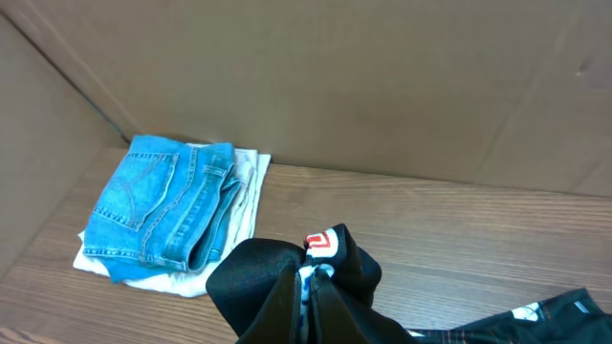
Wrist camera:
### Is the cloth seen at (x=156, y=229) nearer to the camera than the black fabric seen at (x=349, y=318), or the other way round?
The black fabric is nearer the lens.

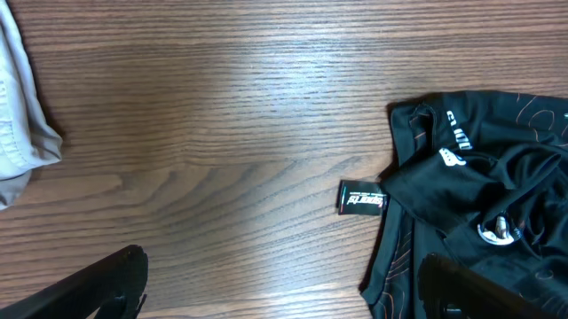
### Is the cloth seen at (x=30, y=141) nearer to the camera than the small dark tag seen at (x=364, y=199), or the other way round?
The cloth is nearer the lens.

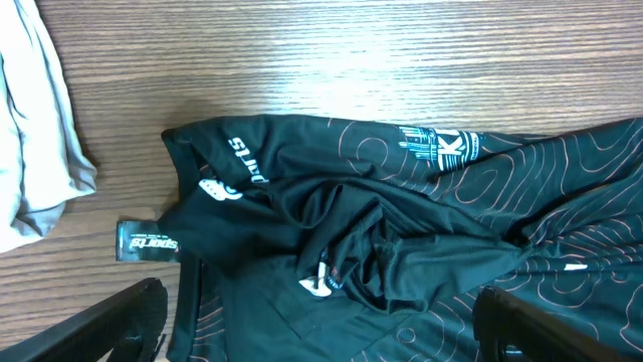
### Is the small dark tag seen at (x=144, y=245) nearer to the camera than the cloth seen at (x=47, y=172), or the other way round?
The cloth is nearer the lens.

